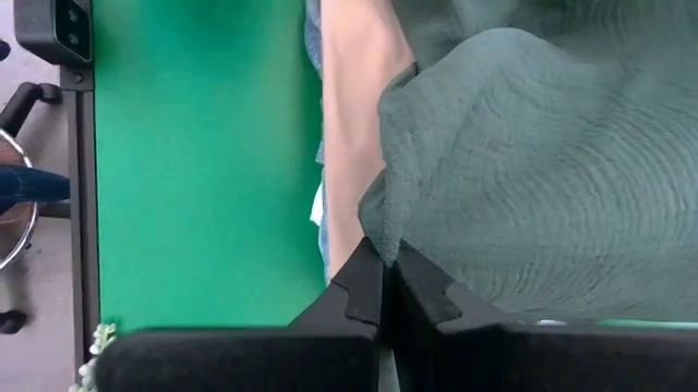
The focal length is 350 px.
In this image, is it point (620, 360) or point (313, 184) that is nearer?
point (620, 360)

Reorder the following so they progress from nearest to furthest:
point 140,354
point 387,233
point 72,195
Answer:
point 140,354, point 387,233, point 72,195

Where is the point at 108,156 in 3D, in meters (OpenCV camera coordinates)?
(-0.209, -0.035, 0.309)

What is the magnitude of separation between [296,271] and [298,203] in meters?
0.066

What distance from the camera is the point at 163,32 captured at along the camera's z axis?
317mm

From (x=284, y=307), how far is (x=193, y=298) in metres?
0.082

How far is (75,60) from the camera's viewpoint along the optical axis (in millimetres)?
286

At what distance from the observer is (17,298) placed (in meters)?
0.999

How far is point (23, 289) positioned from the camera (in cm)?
100.1

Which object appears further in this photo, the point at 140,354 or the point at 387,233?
the point at 387,233

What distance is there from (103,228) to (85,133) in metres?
0.084

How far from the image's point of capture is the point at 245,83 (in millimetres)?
330

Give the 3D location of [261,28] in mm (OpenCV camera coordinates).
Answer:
(-81, -157, 332)

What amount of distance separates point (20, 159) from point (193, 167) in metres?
0.881

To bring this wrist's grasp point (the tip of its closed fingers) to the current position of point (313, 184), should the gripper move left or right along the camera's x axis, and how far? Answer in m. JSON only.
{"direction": "left", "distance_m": 0.043}

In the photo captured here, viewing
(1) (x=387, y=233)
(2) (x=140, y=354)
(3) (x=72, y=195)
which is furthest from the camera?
(3) (x=72, y=195)

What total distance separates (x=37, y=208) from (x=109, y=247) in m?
0.851

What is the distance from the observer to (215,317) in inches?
12.89

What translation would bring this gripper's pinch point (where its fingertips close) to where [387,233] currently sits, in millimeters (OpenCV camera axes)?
(0, -9, -14)

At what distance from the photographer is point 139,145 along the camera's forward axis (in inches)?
12.35

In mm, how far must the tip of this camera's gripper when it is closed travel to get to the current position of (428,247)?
56

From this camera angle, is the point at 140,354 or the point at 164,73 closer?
the point at 140,354

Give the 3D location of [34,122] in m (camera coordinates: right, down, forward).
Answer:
(-0.905, -0.214, 1.018)

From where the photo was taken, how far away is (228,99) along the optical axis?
1.073ft

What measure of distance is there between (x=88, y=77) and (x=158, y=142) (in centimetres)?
7.8

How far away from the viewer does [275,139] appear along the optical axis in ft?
1.100

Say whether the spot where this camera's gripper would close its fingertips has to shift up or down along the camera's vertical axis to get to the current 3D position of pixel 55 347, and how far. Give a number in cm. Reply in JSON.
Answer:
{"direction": "down", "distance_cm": 41.7}
